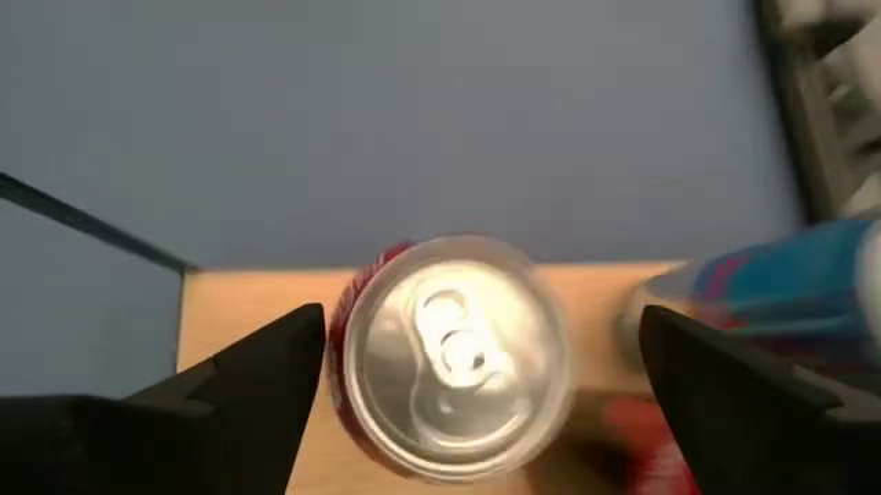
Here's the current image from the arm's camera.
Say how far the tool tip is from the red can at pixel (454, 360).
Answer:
Around 1.4cm.
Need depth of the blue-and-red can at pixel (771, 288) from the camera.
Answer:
Around 14.1cm.
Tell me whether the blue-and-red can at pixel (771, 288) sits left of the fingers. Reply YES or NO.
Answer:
NO.
